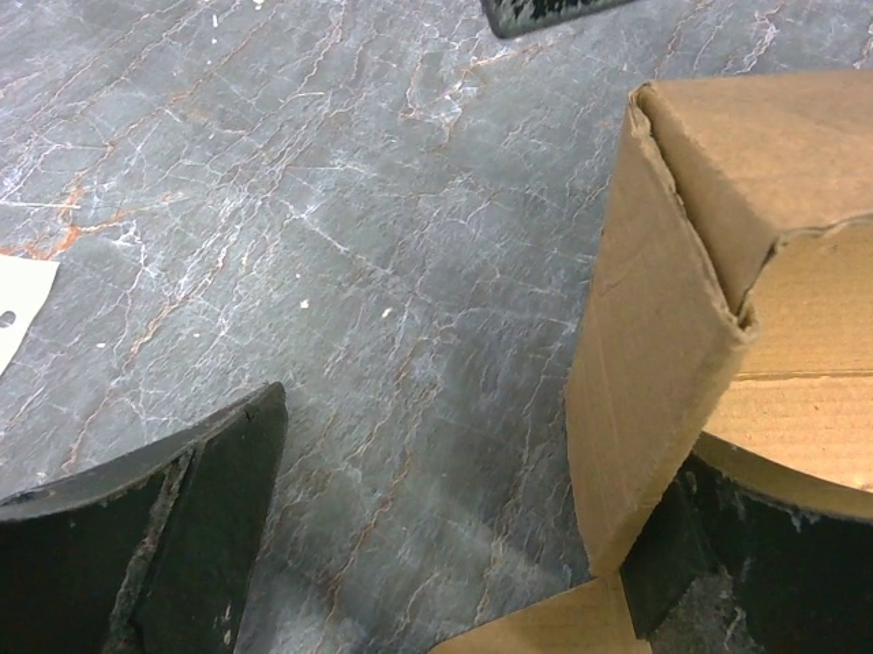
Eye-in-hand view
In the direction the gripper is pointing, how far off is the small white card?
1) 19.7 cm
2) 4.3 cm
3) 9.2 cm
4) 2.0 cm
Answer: 2)
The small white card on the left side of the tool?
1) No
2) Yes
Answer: 2)
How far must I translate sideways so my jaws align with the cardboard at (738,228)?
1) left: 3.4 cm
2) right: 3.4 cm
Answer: 2)
